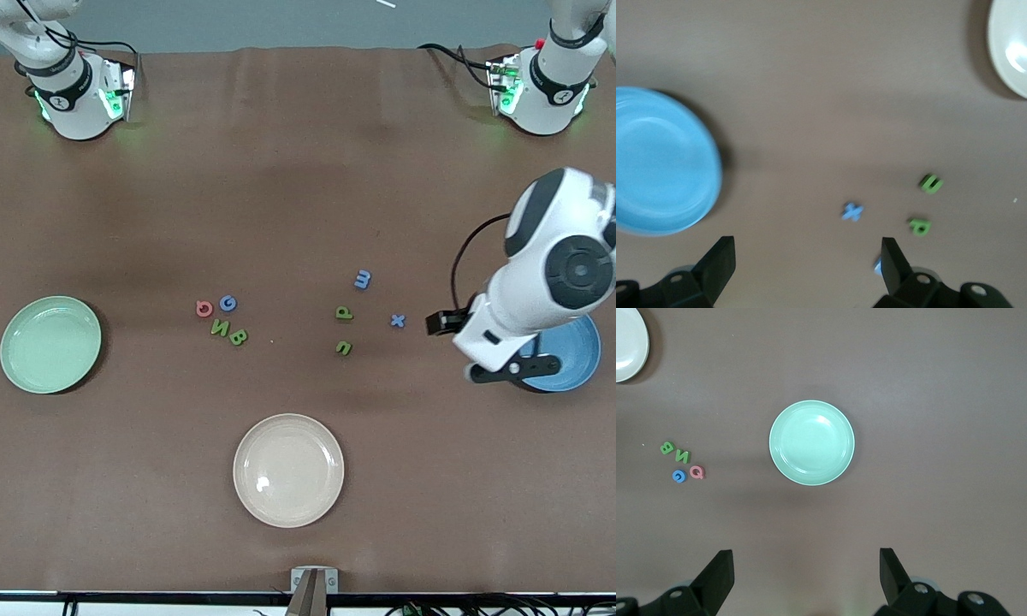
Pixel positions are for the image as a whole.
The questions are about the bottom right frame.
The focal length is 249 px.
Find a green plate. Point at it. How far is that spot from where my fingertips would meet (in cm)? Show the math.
Where the fingertips would meet: at (807, 553), depth: about 16.4 cm
Green plate: at (812, 442), depth: about 59.7 cm
Ahead = object depth - fingertip depth = 59.7 - 16.4 = 43.3 cm
Right of the fingertips: about -1.5 cm
Down from the fingertips: about -10.9 cm
Straight-line distance = sqrt(ahead^2 + right^2 + down^2) = sqrt(43.3^2 + (-1.5)^2 + (-10.9)^2) = 44.7 cm
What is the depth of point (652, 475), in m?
0.635
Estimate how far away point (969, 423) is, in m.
0.571
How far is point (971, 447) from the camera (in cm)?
58.1
